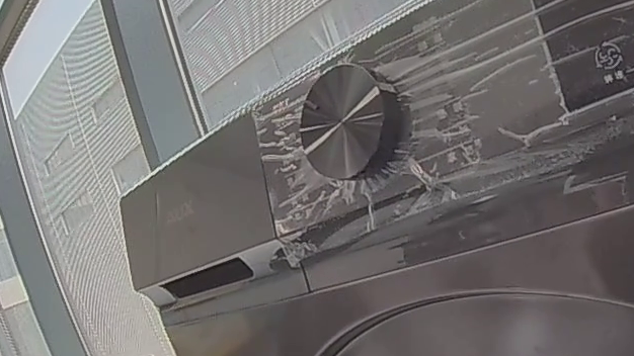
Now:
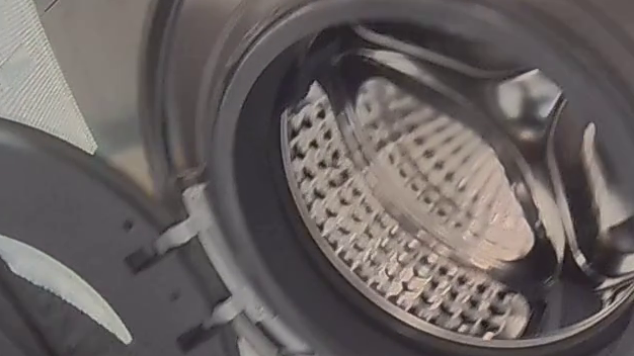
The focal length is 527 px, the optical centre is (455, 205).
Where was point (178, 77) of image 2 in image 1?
out of view
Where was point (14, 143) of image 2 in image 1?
out of view
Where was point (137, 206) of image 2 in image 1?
out of view
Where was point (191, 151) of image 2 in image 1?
out of view
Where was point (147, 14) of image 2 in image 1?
out of view
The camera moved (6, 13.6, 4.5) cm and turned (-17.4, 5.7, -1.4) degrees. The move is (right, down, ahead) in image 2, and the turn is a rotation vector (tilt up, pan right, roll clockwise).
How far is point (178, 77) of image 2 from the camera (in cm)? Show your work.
In image 1: out of view, so can't triangulate
Depth by eye ≈ 33.9 cm
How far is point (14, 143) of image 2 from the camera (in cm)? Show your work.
In image 1: out of view, so can't triangulate
Depth by eye ≈ 30.4 cm
